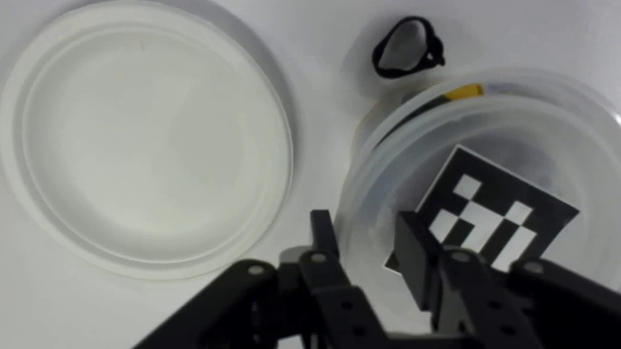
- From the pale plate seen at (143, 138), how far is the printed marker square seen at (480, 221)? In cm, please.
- 16.6 cm
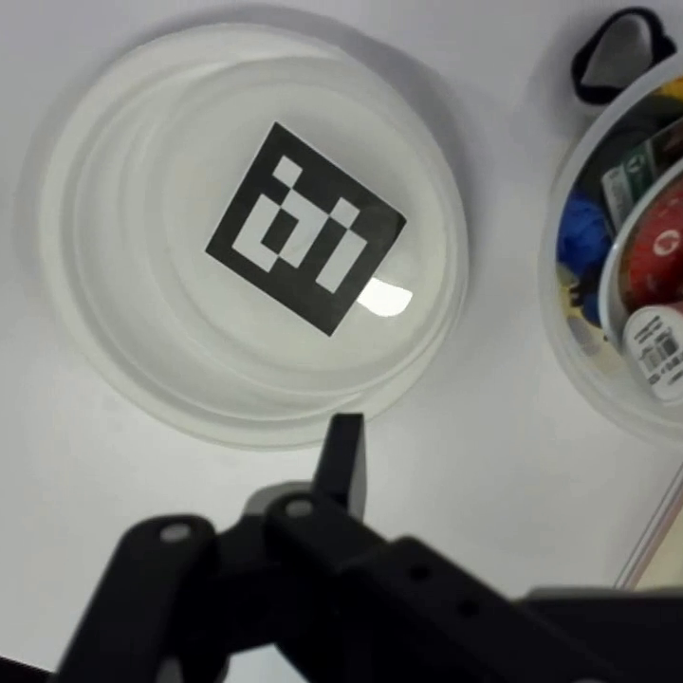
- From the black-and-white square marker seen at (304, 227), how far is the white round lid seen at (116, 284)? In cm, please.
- 7.4 cm
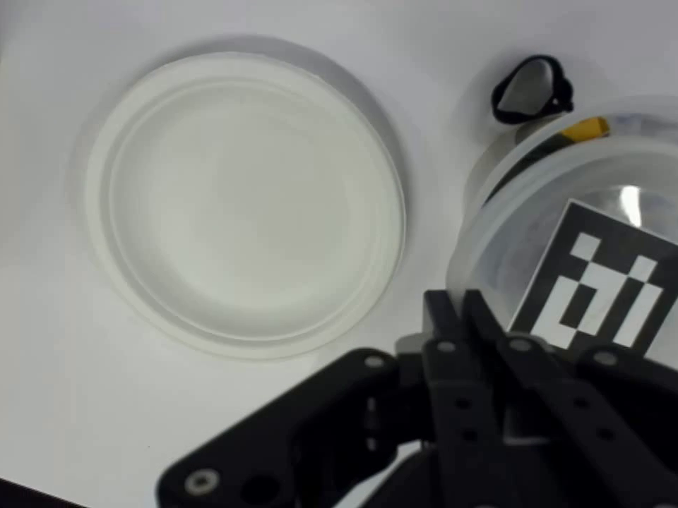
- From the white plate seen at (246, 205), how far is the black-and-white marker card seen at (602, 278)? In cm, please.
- 15.7 cm
